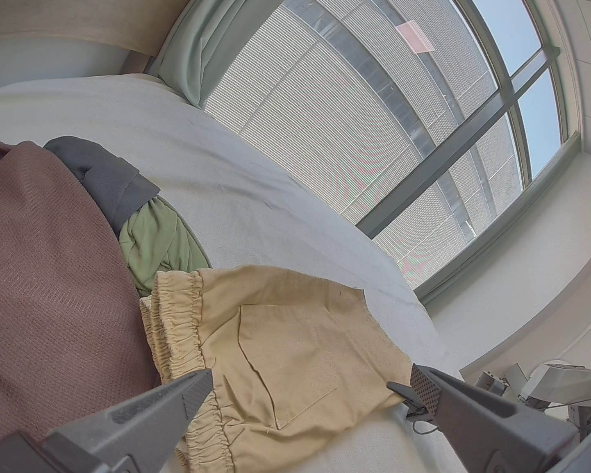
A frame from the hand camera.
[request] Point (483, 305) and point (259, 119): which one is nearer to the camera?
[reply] point (259, 119)
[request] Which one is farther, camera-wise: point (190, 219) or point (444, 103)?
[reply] point (444, 103)
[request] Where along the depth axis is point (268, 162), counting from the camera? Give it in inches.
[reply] 38.2
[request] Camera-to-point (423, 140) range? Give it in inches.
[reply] 49.3
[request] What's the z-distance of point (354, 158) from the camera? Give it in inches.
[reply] 50.3
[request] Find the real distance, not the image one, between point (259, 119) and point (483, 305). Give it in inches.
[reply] 87.5
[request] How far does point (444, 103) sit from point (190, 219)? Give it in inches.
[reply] 64.7
